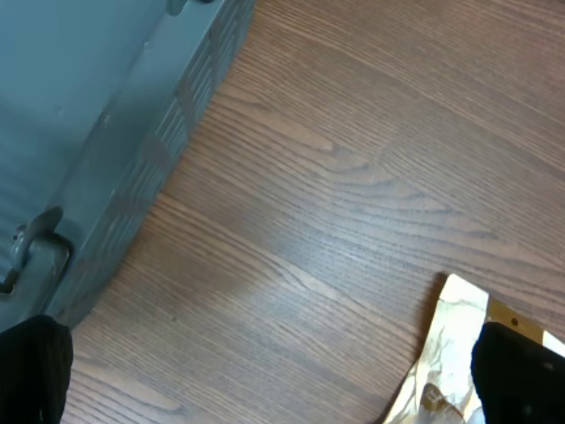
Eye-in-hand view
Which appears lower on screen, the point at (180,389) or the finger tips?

the point at (180,389)

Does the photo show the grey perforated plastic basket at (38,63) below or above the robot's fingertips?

above

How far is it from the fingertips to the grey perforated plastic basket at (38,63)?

~40.6 cm

